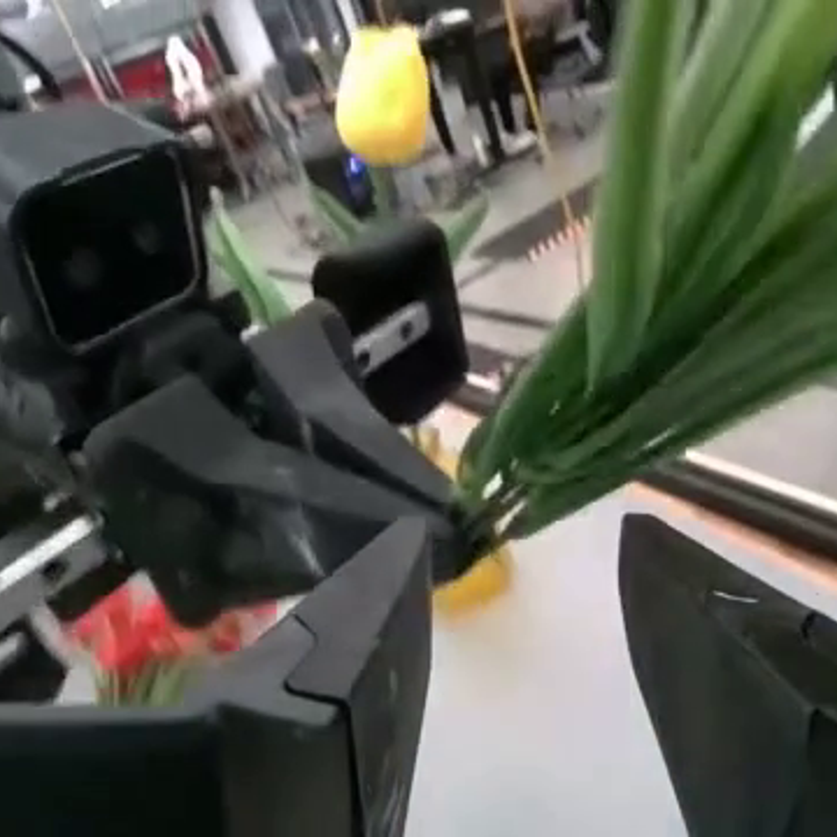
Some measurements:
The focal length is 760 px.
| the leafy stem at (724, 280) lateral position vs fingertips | 25 mm right. |
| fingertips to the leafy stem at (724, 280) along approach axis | 6 mm. |
